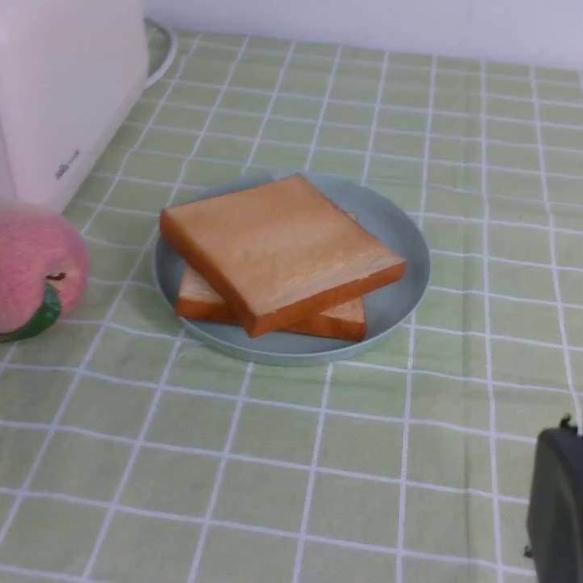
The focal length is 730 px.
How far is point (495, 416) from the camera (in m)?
0.420
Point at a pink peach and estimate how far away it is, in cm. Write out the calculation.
Pixel: (20, 249)
Endpoints: (3, 207), (33, 318)
Size in the image = sqrt((33 - 3)**2 + (318 - 207)**2) = 115 px
Physical size ~ 6.6 cm
Depth = focal length * physical size / size in the image = 730 * 6.6 / 115 = 41.9 cm
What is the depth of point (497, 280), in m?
0.504
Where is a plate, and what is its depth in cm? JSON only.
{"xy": [282, 349], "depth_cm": 44.7}
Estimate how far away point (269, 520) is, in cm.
36.9
